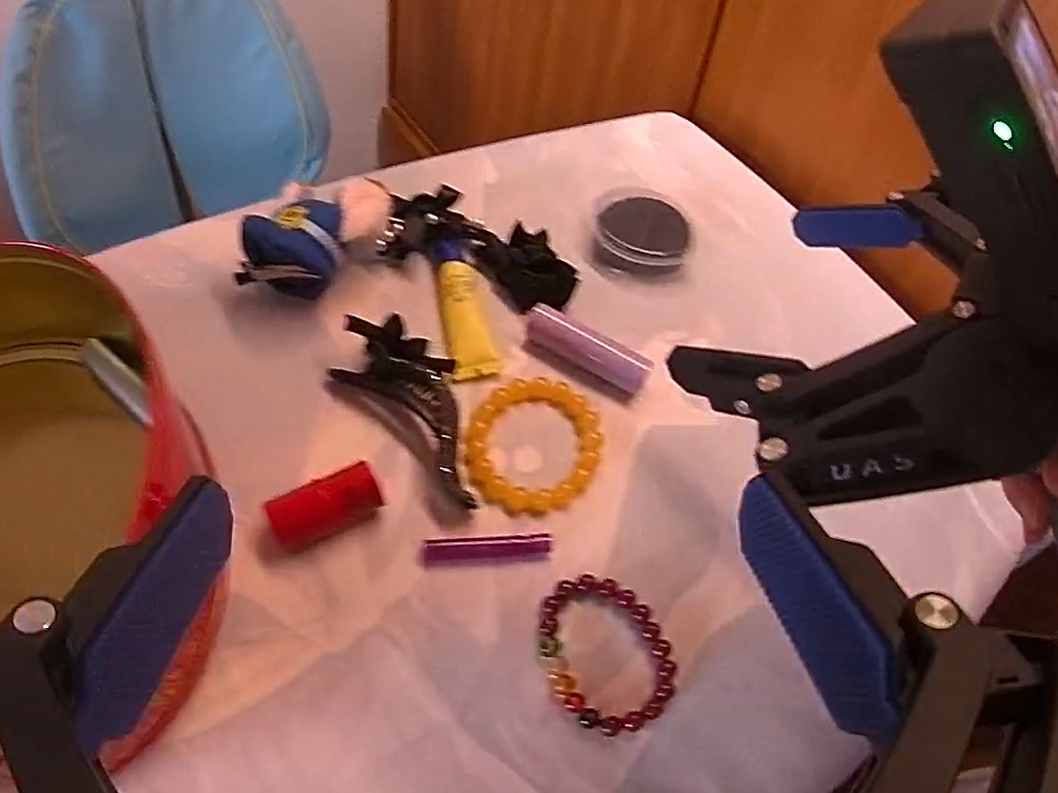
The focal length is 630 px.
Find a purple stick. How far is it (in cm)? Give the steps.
Pixel: (451, 550)
Edges: (422, 551), (551, 543)
Size in pixels = sqrt((551 - 422)**2 + (551 - 543)**2) = 129 px
Physical size ~ 6.0 cm
Depth = focal length * physical size / size in pixels = 630 * 6.0 / 129 = 29.3 cm
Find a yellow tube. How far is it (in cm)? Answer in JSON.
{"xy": [468, 340], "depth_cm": 35.7}
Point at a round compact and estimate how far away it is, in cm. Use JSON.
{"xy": [640, 229], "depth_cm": 42.3}
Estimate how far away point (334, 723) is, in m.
0.219
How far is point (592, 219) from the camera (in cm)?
42.7
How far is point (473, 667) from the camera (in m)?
0.243
